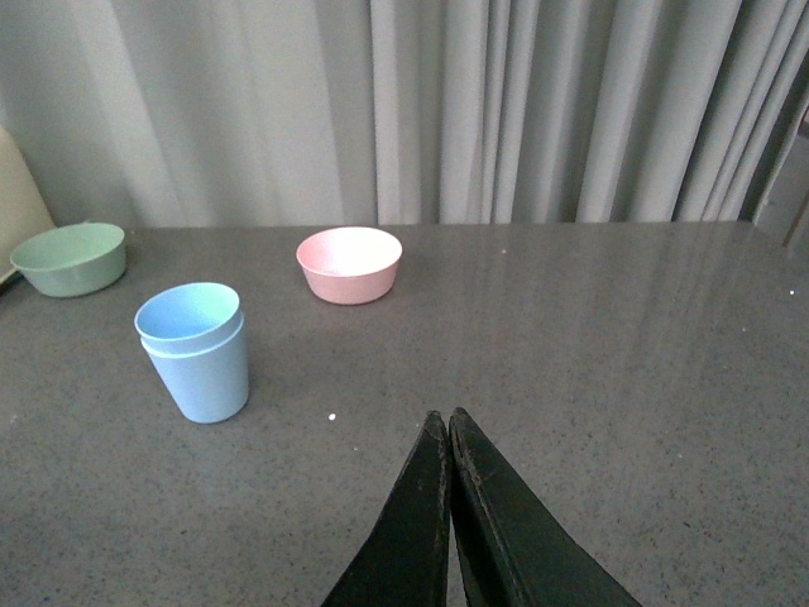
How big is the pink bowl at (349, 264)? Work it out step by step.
Actual size ≈ 11.2 cm
Edge pixels: (301, 265), (397, 265)
Size in pixels = 397 − 301 = 96 px
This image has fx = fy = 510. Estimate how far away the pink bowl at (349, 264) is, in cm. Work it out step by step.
Distance from the camera = focal length × actual size ÷ size in pixels = 510 × 11.2 ÷ 96 = 59.5 cm
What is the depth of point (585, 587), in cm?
5.8
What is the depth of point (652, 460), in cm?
38.1
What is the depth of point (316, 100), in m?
0.653
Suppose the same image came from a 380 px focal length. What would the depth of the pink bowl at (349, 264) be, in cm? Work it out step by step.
Distance from the camera = focal length × actual size ÷ size in pixels = 380 × 11.2 ÷ 96 = 44.3 cm
